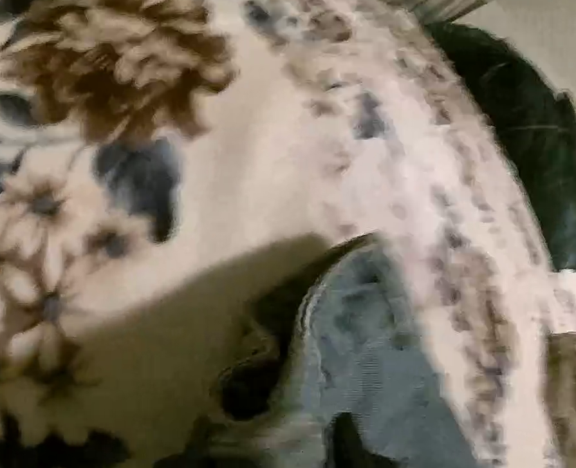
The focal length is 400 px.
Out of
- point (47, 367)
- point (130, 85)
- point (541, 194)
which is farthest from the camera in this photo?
point (541, 194)

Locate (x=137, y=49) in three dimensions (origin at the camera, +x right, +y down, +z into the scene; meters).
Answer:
(-0.096, -0.129, 0.230)

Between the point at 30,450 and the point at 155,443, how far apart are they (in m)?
0.054

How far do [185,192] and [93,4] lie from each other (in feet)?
0.561

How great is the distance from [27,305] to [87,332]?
2.9 cm

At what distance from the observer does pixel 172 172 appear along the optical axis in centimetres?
20.9

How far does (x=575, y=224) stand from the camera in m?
1.100

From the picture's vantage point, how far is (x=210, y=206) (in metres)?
0.213

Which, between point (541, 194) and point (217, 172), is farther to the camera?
point (541, 194)

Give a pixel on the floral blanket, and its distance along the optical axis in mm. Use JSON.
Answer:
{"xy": [116, 153], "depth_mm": 193}

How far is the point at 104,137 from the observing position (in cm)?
19.3

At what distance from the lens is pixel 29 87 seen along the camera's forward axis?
0.576 ft

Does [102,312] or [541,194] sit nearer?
[102,312]

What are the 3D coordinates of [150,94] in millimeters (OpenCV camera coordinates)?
(-81, -89, 222)

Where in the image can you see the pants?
(360, 372)

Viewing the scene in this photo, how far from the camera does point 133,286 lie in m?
0.169

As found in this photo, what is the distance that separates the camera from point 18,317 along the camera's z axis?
13.0 centimetres

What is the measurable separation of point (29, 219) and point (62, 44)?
0.129 meters

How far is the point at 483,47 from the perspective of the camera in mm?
1163
